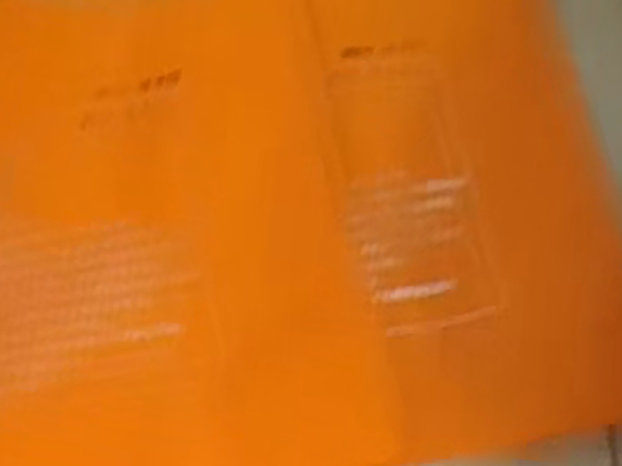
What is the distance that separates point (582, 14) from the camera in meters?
0.505

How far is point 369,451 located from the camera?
1.317 feet

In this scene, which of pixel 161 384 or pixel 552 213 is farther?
pixel 552 213

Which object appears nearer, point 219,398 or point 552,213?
point 219,398

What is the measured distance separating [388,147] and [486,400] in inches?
4.61

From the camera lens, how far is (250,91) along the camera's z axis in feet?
1.457

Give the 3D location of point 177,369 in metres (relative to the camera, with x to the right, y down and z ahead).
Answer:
(-0.055, 0.056, 0.405)

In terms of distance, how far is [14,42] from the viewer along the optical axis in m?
0.441

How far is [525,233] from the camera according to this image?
0.441 metres

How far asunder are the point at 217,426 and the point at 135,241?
0.285ft

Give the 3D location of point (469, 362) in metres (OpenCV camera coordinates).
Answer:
(0.064, 0.054, 0.419)

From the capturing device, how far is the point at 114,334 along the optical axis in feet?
1.343

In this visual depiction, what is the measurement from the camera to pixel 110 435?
39.2 cm

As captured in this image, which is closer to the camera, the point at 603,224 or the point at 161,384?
the point at 161,384

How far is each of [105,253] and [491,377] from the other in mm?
168

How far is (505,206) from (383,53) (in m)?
0.087

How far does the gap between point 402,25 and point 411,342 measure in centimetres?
14.5

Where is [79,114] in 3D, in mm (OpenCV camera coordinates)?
(-101, -51, 439)

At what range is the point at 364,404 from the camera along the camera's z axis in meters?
0.407

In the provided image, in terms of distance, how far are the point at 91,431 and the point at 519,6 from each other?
26.8 cm

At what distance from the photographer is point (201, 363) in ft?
1.333
